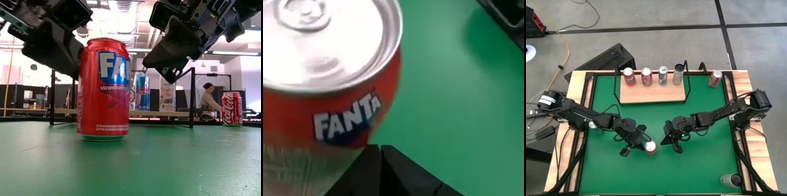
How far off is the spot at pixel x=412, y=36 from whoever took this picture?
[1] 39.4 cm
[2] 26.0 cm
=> [2] 26.0 cm
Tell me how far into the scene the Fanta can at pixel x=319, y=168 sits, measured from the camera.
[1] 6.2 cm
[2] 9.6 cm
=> [2] 9.6 cm
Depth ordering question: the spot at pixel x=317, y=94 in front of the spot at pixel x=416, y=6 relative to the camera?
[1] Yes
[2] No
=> [1] Yes
